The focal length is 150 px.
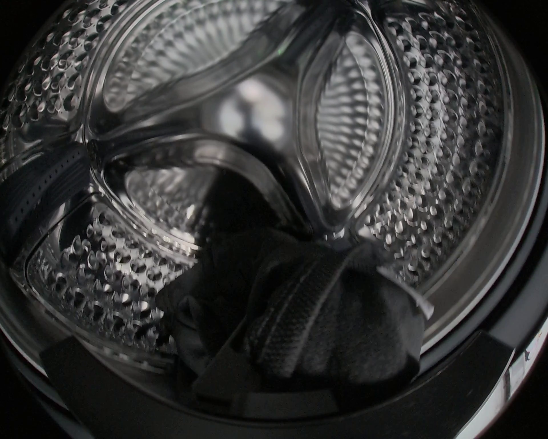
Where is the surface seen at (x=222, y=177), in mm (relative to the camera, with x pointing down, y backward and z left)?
(-51, -175, 63)

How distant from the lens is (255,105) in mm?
130

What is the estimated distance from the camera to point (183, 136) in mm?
137

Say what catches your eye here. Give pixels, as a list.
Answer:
- dark garment (320, 320)
- drum (445, 143)

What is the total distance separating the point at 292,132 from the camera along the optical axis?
151mm

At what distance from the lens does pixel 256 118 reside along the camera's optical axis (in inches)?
5.44

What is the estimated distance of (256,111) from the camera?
0.440ft

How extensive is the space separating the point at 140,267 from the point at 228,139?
8.35 inches

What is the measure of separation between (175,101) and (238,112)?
71 mm

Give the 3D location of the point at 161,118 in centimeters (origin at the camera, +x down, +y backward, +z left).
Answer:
(-11.2, -12.0, 12.6)

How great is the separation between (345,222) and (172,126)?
305 millimetres

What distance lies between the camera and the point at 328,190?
9.11 inches

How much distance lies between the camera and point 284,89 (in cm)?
12.4

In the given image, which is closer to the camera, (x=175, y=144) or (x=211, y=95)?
(x=211, y=95)

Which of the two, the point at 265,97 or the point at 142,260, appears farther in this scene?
the point at 142,260

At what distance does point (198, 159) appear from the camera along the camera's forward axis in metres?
0.158

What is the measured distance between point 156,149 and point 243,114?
0.113 m

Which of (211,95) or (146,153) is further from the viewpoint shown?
(146,153)
